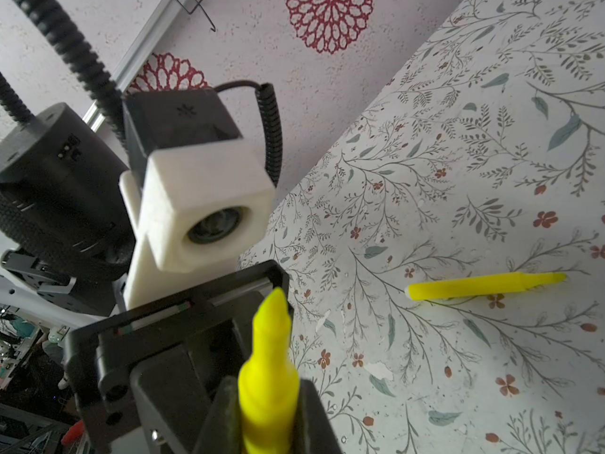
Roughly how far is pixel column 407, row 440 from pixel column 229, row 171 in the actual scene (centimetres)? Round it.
Around 29 cm.

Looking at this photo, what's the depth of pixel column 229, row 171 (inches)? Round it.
Its depth is about 3 in.

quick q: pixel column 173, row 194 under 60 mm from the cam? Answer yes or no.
no

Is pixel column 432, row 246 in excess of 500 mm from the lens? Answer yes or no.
no

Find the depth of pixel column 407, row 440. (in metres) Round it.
About 0.28 m from the camera.

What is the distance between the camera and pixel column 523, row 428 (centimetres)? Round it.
Pixel column 523, row 428 sits about 24 cm away.

